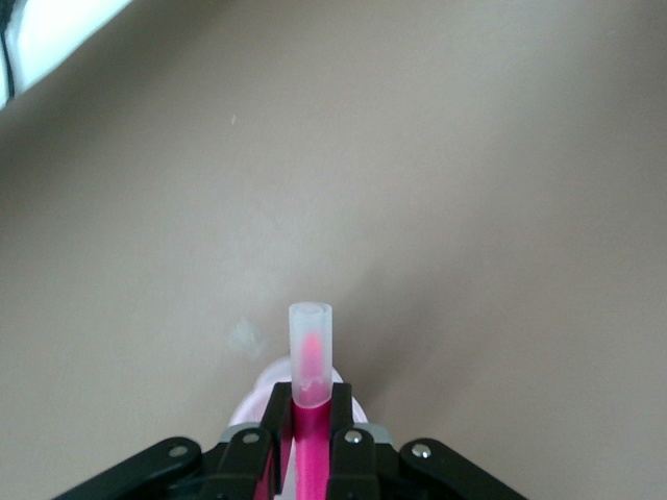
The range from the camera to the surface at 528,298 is 36.3 centimetres.
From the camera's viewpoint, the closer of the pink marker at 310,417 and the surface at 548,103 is the pink marker at 310,417.
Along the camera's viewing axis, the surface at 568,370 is 36.2 centimetres out.
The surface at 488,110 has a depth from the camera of 37.1 centimetres.
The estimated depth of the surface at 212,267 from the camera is 33.7 centimetres.
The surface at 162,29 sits 34.7 centimetres from the camera.
